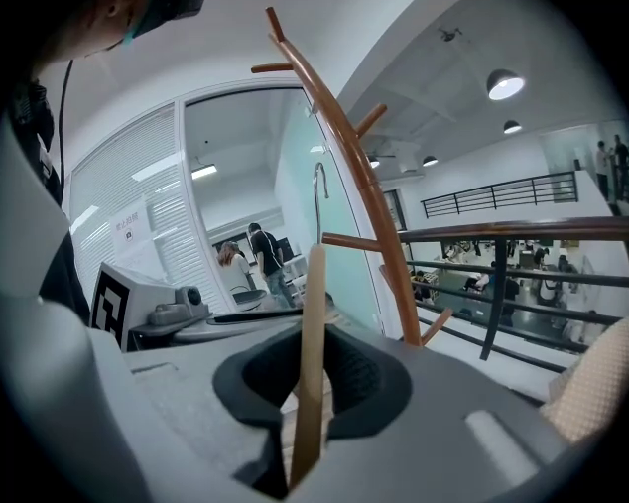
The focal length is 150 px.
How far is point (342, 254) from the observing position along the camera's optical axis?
1.36 meters

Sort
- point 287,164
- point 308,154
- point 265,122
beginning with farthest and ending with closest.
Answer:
point 265,122, point 287,164, point 308,154

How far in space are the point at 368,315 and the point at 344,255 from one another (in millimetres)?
618

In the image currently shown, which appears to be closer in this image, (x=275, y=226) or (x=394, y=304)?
(x=394, y=304)

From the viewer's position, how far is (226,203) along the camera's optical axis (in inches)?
135.76

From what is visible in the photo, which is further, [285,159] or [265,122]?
[265,122]

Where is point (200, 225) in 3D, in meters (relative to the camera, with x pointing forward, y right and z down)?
(0.681, -0.604, -0.136)

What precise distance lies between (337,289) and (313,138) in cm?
160.5

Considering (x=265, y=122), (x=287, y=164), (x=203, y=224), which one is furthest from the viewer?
(x=265, y=122)

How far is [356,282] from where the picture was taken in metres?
1.30

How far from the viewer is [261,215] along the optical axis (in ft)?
12.16

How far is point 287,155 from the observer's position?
1.80 metres

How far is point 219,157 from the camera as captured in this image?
258.8 centimetres

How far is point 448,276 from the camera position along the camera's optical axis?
4893 millimetres

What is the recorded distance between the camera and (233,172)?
3.28 metres

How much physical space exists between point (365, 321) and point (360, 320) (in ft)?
0.36

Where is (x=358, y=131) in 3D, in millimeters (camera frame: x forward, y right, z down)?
(193, 69, -189)

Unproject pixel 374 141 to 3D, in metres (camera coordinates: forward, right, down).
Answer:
(3.766, 1.822, -3.361)

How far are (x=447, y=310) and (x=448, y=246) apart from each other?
9.09 meters

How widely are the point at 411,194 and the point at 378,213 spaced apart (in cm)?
734.5

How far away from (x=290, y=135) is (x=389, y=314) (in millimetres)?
2089

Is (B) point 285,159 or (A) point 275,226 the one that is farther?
(A) point 275,226

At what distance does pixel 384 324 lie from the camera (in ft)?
3.68
